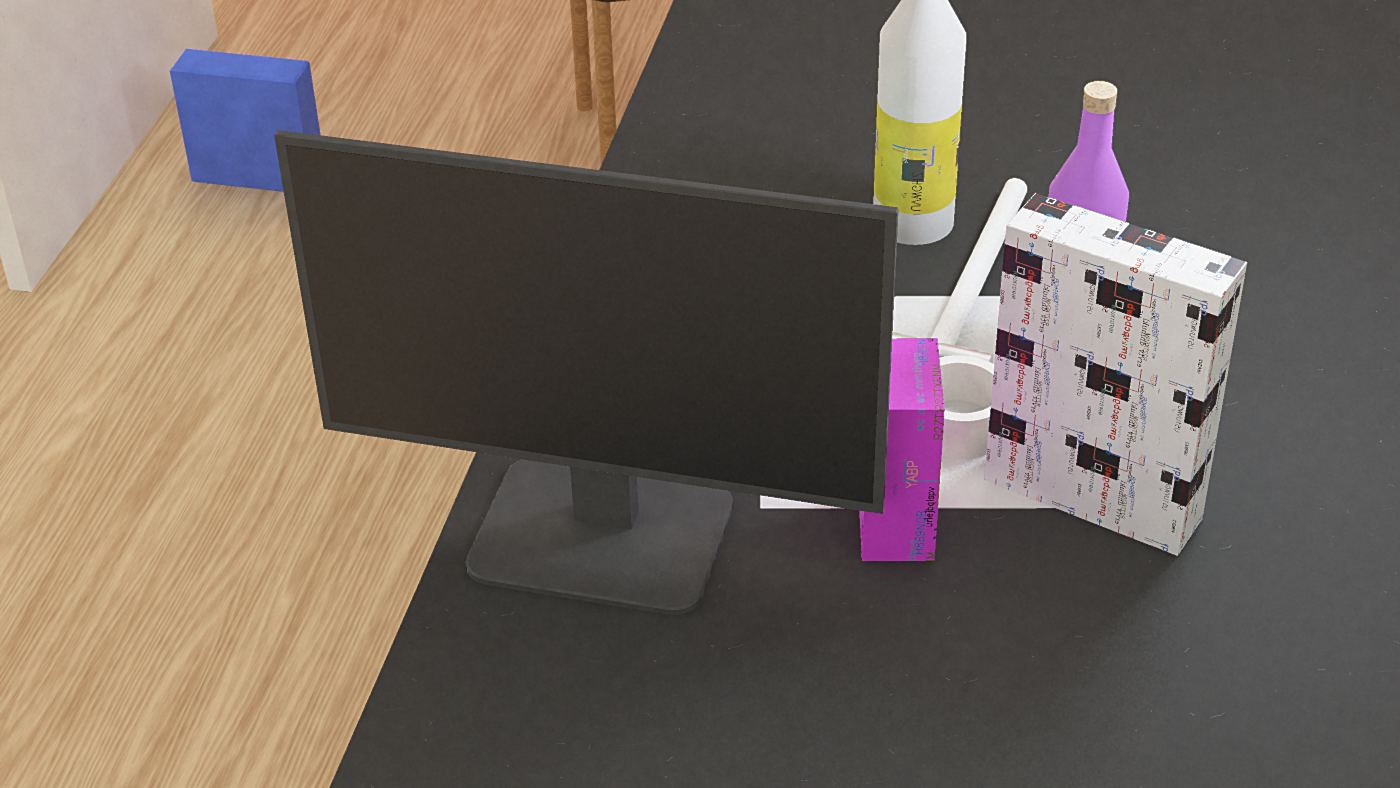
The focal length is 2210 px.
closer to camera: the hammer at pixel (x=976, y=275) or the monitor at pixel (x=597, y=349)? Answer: The monitor
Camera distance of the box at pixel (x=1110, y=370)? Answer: 1.93 m
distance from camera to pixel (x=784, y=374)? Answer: 1.86 m
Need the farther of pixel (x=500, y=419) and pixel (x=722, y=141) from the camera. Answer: Pixel (x=722, y=141)
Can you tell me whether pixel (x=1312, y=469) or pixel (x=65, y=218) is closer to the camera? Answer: Pixel (x=1312, y=469)
